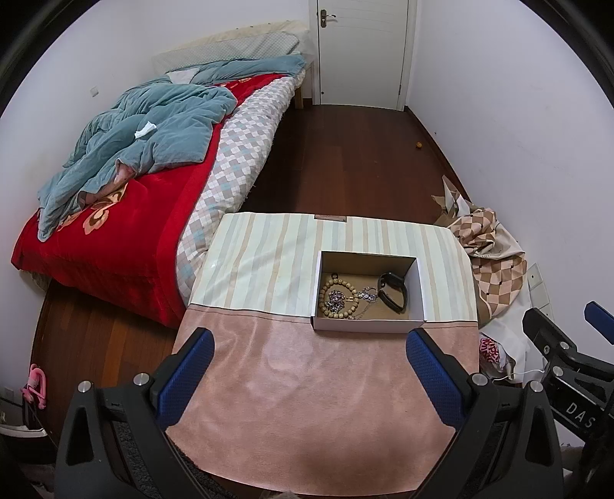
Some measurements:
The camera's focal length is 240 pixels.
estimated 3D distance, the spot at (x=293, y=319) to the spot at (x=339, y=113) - 2058 mm.
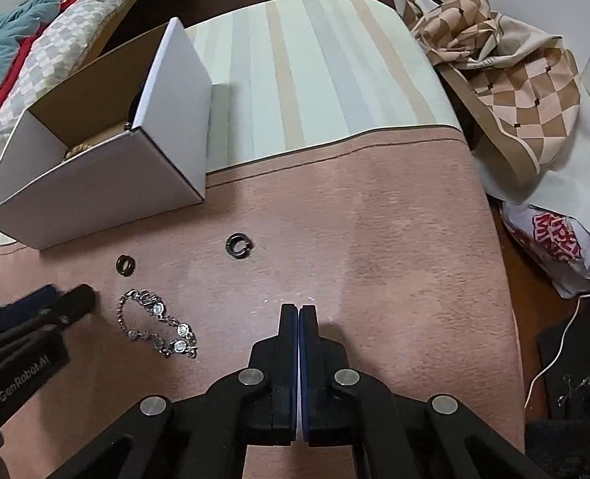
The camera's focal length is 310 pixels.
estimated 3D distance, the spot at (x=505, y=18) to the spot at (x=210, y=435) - 842 mm.
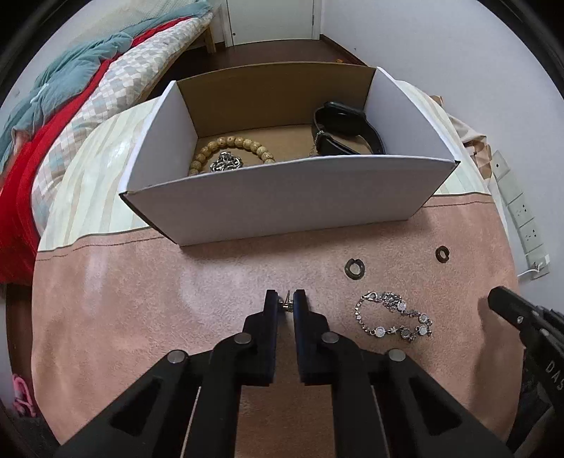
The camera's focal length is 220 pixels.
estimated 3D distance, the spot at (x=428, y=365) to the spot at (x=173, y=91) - 272 mm.
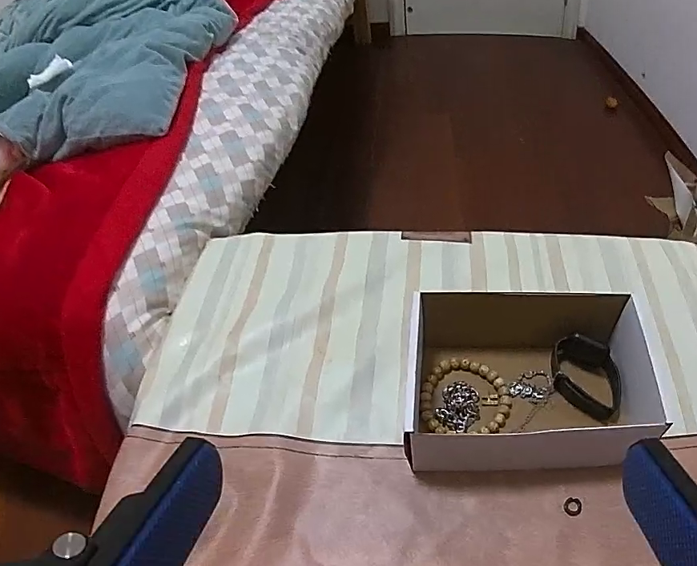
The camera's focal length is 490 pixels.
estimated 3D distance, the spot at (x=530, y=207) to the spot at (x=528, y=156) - 247 mm.
